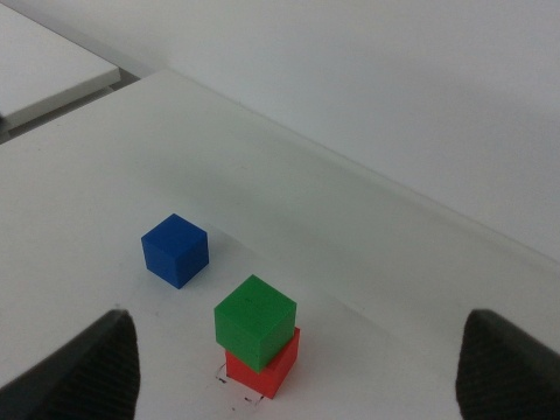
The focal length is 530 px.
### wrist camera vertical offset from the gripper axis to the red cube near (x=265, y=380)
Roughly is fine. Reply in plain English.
Nudge it 23 cm down.

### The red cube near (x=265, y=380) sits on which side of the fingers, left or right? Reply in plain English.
Hmm, left.

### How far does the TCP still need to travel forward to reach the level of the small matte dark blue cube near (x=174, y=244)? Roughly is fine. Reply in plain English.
About 40 cm.

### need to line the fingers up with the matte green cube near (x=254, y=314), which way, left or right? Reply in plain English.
Left, that's it.

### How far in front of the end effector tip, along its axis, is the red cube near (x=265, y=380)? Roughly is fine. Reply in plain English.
Looks like 29 cm.

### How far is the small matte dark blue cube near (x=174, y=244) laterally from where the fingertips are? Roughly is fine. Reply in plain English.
For the small matte dark blue cube near (x=174, y=244): 11 cm to the left.

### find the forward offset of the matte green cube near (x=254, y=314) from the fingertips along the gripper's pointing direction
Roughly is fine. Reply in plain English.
Looks like 28 cm.

